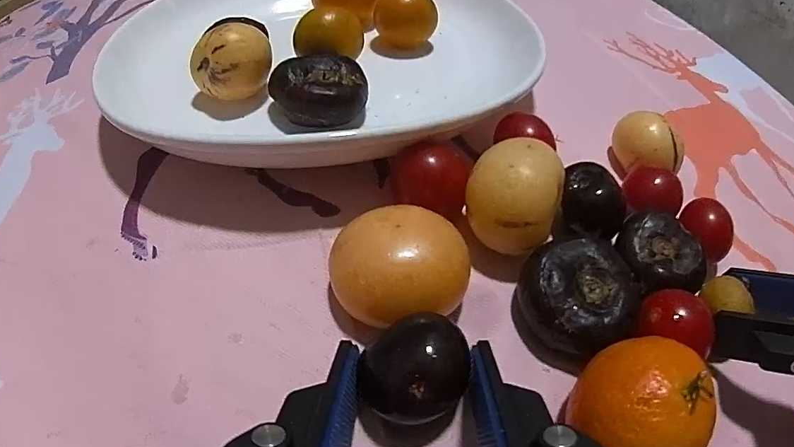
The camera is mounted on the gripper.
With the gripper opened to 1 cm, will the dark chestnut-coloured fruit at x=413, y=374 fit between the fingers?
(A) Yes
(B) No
(B)
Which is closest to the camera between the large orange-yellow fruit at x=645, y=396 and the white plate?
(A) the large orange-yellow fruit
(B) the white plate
(A)
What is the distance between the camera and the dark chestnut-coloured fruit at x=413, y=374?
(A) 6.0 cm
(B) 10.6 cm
(B)
